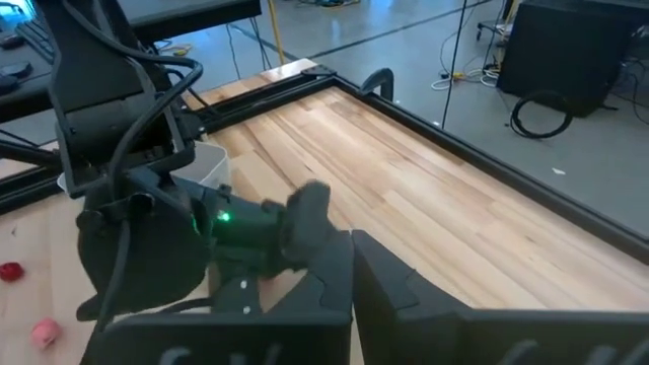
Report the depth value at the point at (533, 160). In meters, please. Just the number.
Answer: 1.771
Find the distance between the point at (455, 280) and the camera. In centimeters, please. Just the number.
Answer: 36.8
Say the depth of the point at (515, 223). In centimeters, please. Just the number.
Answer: 42.0
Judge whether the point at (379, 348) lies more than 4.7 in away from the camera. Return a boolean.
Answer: false
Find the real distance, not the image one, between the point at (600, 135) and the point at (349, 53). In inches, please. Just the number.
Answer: 79.6
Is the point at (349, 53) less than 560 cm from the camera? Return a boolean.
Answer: true
